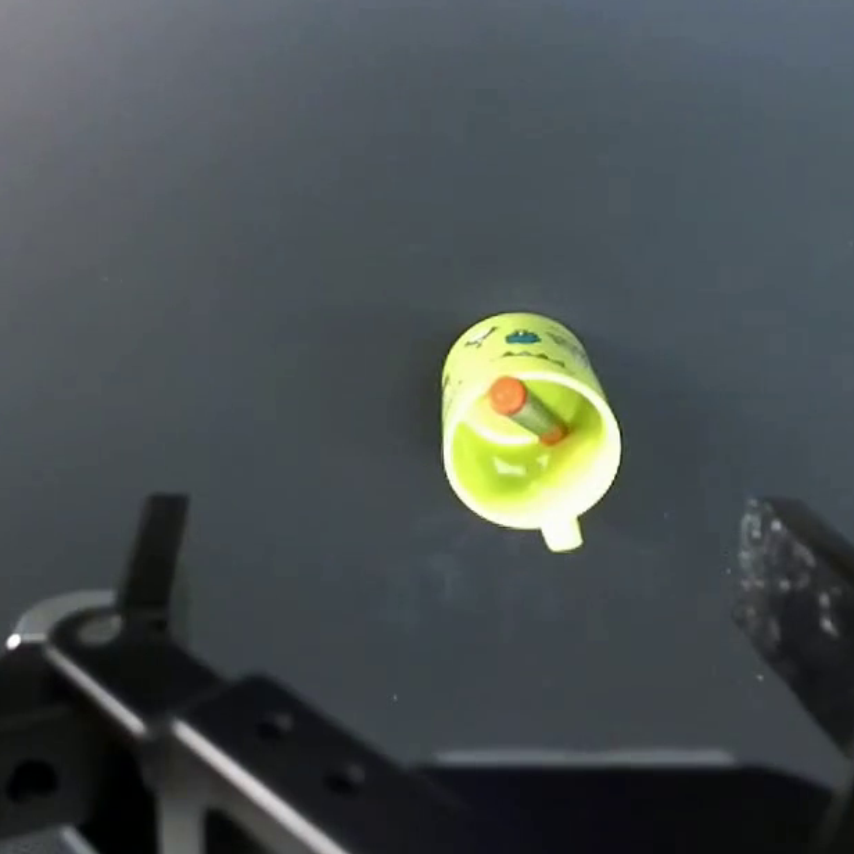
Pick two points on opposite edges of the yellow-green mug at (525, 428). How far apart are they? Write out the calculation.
Actual span ≈ 11.1 cm
Edge pixels: (484, 518), (570, 333)
Span in pixels = √((570 − 484)² + (518 − 333)²) = 204 px
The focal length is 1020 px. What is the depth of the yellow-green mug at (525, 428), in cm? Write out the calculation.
Distance = focal length × actual span ÷ span in pixels = 1020 × 11.1 ÷ 204 = 55.5 cm
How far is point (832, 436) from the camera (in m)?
0.588
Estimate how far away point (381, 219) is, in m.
0.565
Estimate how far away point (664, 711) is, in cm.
68.3
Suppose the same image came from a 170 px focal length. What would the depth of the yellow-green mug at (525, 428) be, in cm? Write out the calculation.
Distance = focal length × actual span ÷ span in pixels = 170 × 11.1 ÷ 204 = 9.2 cm
